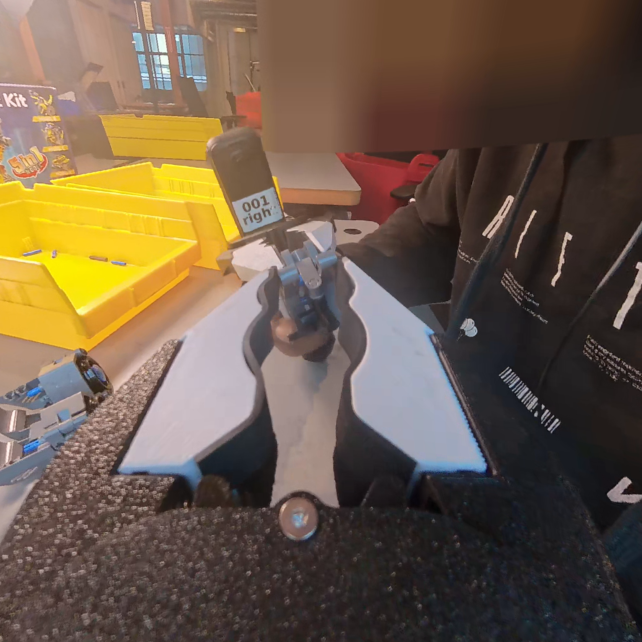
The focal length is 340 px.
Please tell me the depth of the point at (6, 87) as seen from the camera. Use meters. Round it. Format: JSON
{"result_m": 0.49}
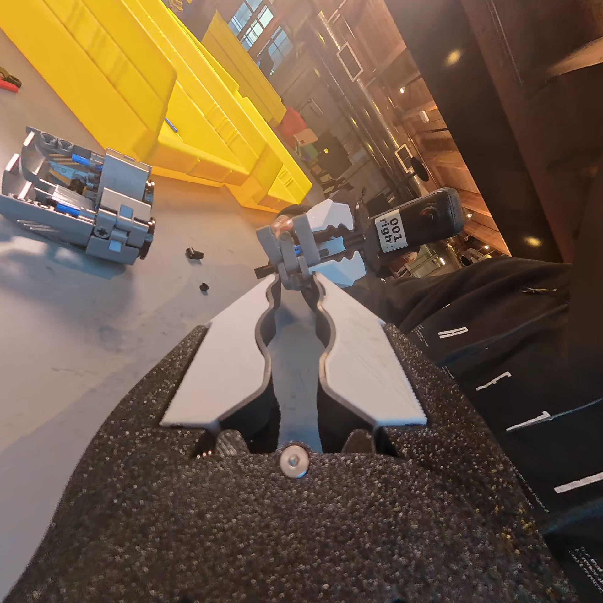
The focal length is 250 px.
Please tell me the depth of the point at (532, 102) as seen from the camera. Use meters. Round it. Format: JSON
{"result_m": 2.99}
